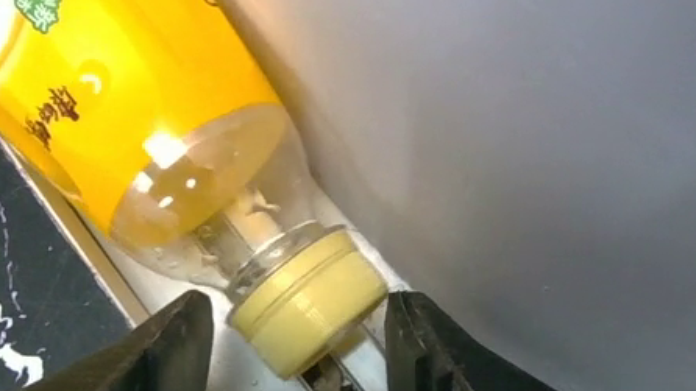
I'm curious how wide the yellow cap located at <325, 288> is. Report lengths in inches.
0.6 inches or so.
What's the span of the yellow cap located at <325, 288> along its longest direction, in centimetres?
Around 2.6 centimetres long.
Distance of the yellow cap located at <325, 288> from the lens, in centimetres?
Roughly 12.3 centimetres.
